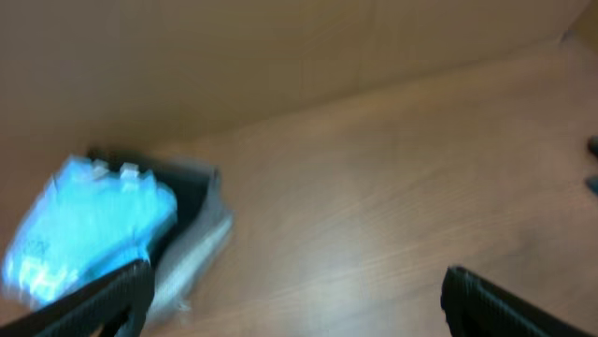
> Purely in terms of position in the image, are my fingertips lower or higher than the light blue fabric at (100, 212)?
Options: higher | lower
lower
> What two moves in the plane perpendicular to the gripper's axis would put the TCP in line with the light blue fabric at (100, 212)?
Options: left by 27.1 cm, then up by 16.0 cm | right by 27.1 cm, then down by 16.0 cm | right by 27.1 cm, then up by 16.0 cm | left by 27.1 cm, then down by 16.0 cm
left by 27.1 cm, then down by 16.0 cm
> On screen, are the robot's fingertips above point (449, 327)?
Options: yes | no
yes
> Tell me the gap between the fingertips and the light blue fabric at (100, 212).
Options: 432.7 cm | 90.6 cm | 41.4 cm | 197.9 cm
41.4 cm
